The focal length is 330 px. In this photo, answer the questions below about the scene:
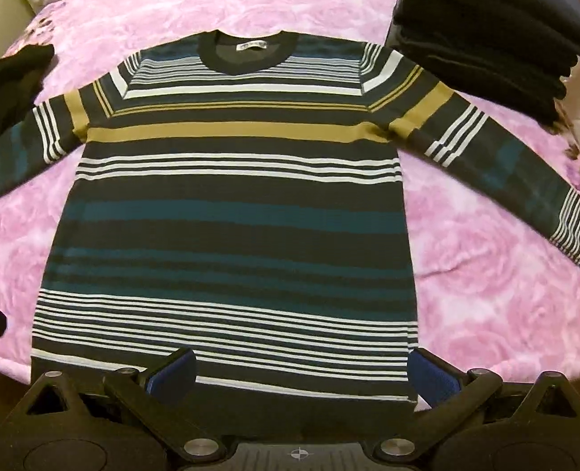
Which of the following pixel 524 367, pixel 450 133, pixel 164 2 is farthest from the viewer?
pixel 164 2

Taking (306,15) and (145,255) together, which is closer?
(145,255)

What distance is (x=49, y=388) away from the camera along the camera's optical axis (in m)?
0.064

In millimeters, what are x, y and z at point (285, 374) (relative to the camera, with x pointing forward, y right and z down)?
(304, -5, 134)

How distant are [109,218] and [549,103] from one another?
2.306ft

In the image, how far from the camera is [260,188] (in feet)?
1.245

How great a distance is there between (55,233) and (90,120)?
0.641 feet

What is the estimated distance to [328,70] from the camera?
1.529ft

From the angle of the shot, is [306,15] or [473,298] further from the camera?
[306,15]

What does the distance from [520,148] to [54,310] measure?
2.201ft

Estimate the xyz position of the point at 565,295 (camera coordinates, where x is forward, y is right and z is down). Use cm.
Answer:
(32.5, 36.1, 7.0)

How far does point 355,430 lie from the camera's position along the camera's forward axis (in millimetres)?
281

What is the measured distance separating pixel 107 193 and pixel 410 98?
0.436m

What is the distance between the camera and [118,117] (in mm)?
443

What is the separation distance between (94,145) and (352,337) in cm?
43.7

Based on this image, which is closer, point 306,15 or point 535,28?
point 535,28

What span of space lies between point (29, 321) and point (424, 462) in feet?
1.525

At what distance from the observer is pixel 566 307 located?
318 mm

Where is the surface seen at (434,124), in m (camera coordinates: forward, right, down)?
(0.417, 0.199, -0.158)

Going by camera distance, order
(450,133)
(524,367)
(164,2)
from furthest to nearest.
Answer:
(164,2)
(450,133)
(524,367)

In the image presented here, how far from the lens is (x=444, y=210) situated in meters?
0.373

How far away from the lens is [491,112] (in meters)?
0.437

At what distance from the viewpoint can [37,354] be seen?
1.004 ft
